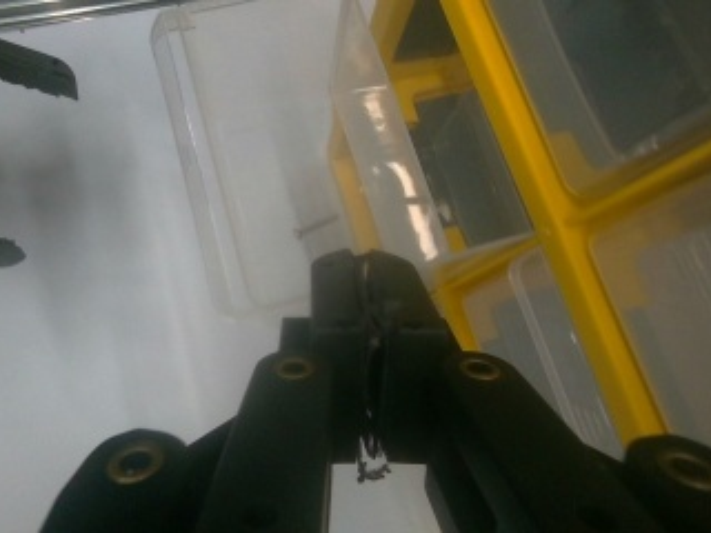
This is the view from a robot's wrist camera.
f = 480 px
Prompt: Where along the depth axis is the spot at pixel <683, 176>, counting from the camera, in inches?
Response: 4.6in

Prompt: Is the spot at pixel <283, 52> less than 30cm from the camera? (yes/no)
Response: yes

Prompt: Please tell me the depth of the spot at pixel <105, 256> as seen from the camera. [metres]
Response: 0.332m

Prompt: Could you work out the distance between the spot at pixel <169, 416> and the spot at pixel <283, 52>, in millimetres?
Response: 241mm

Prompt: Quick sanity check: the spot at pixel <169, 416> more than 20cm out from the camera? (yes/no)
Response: yes

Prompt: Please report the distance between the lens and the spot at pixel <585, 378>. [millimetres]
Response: 158mm

